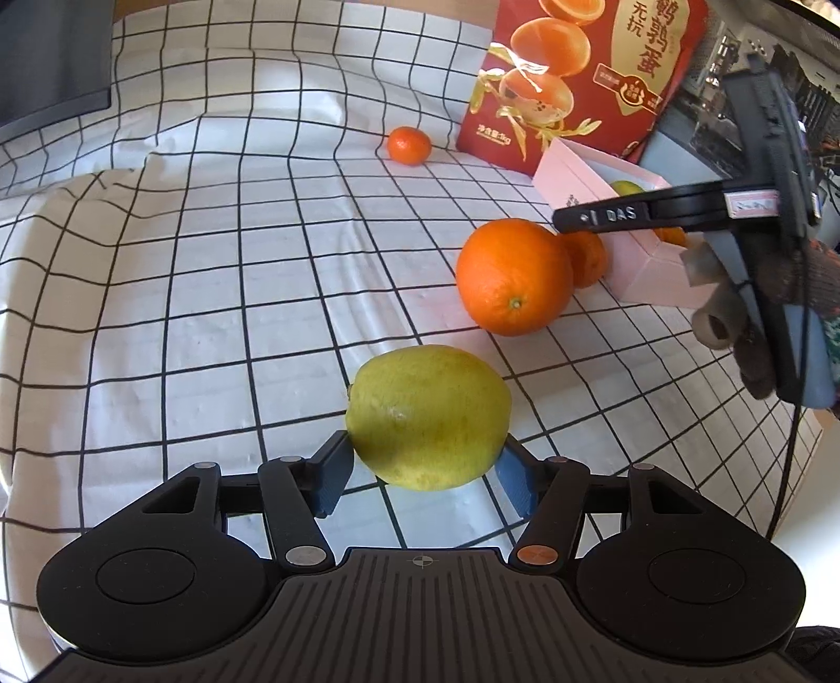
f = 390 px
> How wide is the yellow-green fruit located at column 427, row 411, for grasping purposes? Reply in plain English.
The physical width of the yellow-green fruit located at column 427, row 411 comes out to 55 mm.
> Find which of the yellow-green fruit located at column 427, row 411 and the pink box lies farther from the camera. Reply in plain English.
Seen from the camera, of the yellow-green fruit located at column 427, row 411 and the pink box the further one is the pink box.
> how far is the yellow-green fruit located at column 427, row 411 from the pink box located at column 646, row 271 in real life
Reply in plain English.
In the real scene, the pink box located at column 646, row 271 and the yellow-green fruit located at column 427, row 411 are separated by 252 mm, point to point.
